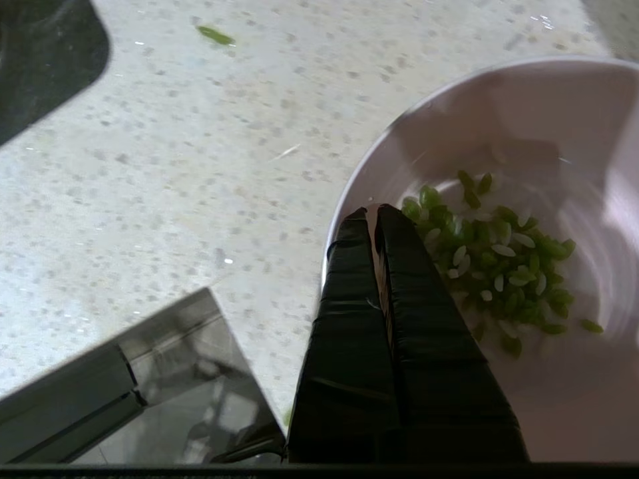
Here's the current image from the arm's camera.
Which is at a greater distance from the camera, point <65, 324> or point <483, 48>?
point <65, 324>
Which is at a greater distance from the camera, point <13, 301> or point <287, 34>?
point <13, 301>
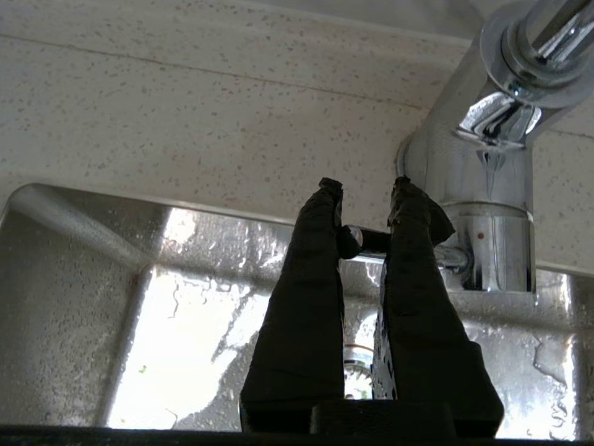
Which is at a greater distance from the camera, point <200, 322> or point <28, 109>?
point <200, 322>
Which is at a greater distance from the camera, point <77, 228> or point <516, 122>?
point <77, 228>
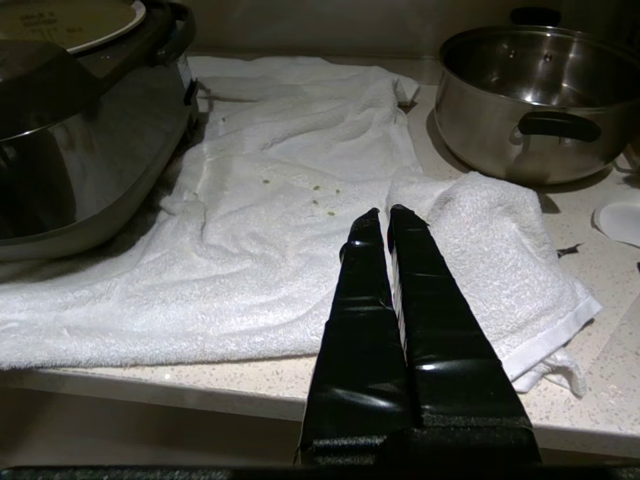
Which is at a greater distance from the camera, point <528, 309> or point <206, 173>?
point <206, 173>
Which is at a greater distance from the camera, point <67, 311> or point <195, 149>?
point <195, 149>
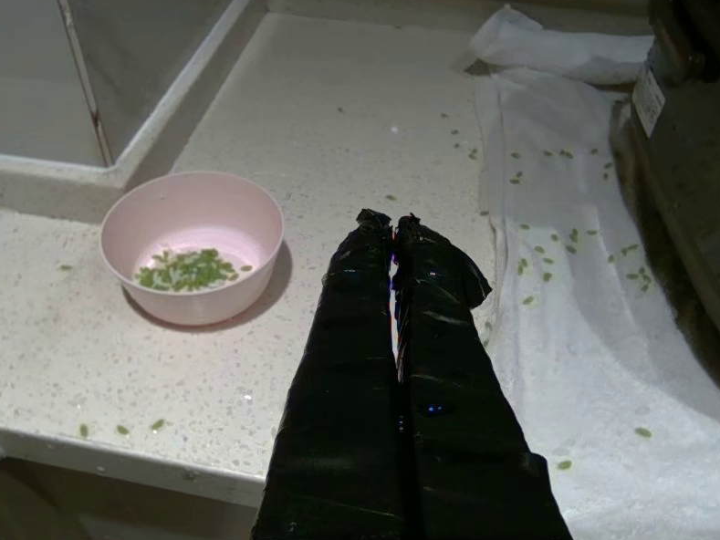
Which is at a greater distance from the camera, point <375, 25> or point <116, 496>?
point <375, 25>
